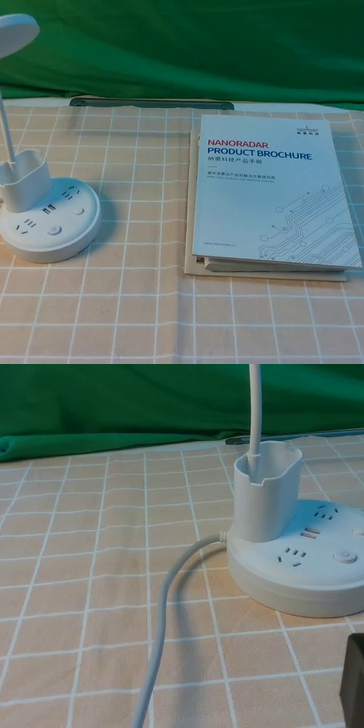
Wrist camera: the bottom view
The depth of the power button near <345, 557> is 13.1 inches.
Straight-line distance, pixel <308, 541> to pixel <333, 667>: 4.0 inches.
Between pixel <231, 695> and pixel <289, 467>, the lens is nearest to pixel <231, 695>.
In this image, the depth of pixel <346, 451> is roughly 22.1 inches.
